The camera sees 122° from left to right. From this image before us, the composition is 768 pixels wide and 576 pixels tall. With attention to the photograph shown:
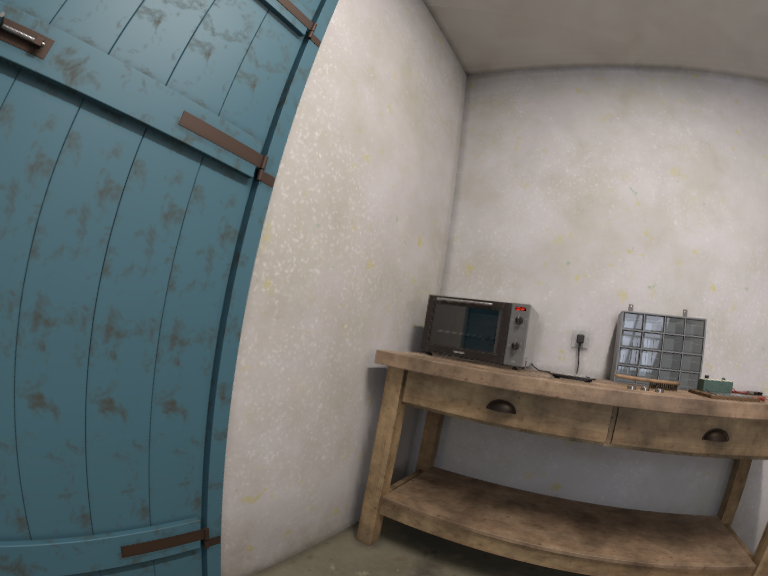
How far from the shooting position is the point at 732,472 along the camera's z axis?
35.69 inches

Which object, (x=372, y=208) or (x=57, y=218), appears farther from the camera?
(x=372, y=208)

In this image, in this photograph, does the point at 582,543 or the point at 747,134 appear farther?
the point at 747,134

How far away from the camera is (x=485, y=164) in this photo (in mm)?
1895

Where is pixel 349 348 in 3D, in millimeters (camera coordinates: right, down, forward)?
(-121, 213, 1253)

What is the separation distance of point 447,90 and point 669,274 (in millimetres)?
1513

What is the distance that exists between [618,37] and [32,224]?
245.1cm

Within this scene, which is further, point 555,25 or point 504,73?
point 504,73

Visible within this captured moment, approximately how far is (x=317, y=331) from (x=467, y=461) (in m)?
1.102

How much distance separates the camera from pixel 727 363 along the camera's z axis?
1.078 meters

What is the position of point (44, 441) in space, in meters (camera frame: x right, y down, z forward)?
(-0.654, 0.296, 0.429)

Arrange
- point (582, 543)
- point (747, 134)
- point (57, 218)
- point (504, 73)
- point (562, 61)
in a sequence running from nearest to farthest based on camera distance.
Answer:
point (57, 218) < point (582, 543) < point (747, 134) < point (562, 61) < point (504, 73)

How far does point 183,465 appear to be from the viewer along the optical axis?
715 mm

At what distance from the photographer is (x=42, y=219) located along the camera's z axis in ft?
1.415

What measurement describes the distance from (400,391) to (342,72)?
1144 mm

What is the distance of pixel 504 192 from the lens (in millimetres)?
1810

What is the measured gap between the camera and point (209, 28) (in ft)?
2.123

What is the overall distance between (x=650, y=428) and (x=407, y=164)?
1363 mm

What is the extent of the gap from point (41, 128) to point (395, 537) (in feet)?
5.798

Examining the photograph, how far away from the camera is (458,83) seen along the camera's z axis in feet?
6.393

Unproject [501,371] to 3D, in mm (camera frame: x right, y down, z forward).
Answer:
(391, 278, 1136)

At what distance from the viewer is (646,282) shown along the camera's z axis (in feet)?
4.469

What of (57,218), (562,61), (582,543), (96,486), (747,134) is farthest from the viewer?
(562,61)
